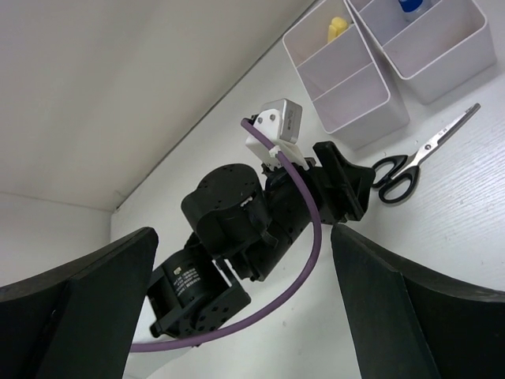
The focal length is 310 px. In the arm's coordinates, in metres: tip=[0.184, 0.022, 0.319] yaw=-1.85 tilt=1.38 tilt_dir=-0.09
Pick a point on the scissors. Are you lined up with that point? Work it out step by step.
Scissors: pixel (405, 170)
Going straight down, the gripper lands at: (440, 288)
Offset right in the image: about -0.004 m
Offset up in the image: about 0.148 m
Image right, in the arm's axes = (cos(yaw), sin(yaw)) = (cos(-1.85), sin(-1.85)) = (-0.276, -0.961)
Image up, in the arm's axes = (-sin(yaw), cos(yaw)) = (0.961, -0.276)
Move = offset right * image right + offset up * image up = -0.004 * (-0.276, -0.961) + 0.148 * (0.961, -0.276) = (0.143, -0.037) m
Target = tip + move = (0.184, 0.022) + (0.143, -0.037) = (0.327, -0.015) m
Distance to move = sqrt(0.143^2 + (-0.037)^2) = 0.148 m
Lined up (within 0.02 m)? 0.148 >= 0.02, so no
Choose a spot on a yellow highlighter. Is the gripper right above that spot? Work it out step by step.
Yellow highlighter: pixel (339, 25)
Going straight down, the gripper lands at: (440, 288)
Offset right in the image: about -0.004 m
Offset up in the image: about 0.309 m
Image right, in the arm's axes = (cos(yaw), sin(yaw)) = (cos(-1.85), sin(-1.85)) = (-0.276, -0.961)
Image up, in the arm's axes = (-sin(yaw), cos(yaw)) = (0.961, -0.276)
Move = offset right * image right + offset up * image up = -0.004 * (-0.276, -0.961) + 0.309 * (0.961, -0.276) = (0.298, -0.081) m
Target = tip + move = (0.184, 0.022) + (0.298, -0.081) = (0.482, -0.059) m
Distance to move = sqrt(0.298^2 + (-0.081)^2) = 0.309 m
Lined up (within 0.02 m)? 0.309 >= 0.02, so no
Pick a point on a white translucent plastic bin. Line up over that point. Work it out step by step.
White translucent plastic bin: pixel (351, 88)
Going straight down, the gripper lands at: (440, 288)
Offset right in the image: about -0.025 m
Offset up in the image: about 0.250 m
Image right, in the arm's axes = (cos(yaw), sin(yaw)) = (cos(-1.85), sin(-1.85)) = (-0.276, -0.961)
Image up, in the arm's axes = (-sin(yaw), cos(yaw)) = (0.961, -0.276)
Move = offset right * image right + offset up * image up = -0.025 * (-0.276, -0.961) + 0.250 * (0.961, -0.276) = (0.247, -0.045) m
Target = tip + move = (0.184, 0.022) + (0.247, -0.045) = (0.431, -0.023) m
Distance to move = sqrt(0.247^2 + (-0.045)^2) = 0.251 m
Lined up before the move (within 0.02 m)? 0.251 >= 0.02, so no
